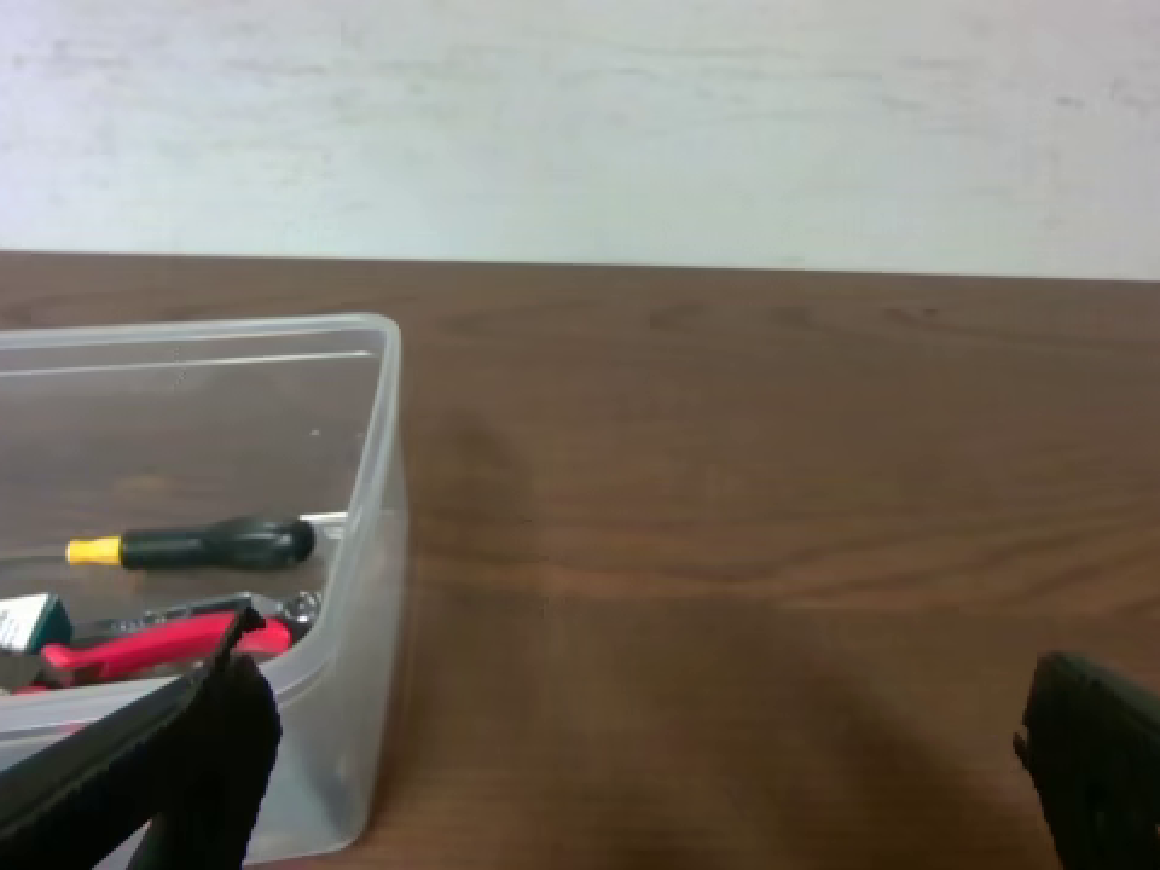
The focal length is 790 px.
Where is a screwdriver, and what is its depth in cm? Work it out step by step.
Location: (250, 542)
Edge pixels: (71, 543), (315, 543)
Span in the image = 315 − 71 = 244 px
Physical span ≈ 10.2 cm
Depth = focal length × physical span ÷ span in the image = 790 × 10.2 ÷ 244 = 33.0 cm
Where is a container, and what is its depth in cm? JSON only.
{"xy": [66, 433], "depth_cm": 32.1}
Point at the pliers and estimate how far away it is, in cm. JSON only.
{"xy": [61, 665], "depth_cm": 24.7}
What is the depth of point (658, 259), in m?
0.61
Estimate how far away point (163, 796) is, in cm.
7.7
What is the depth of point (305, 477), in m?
0.35
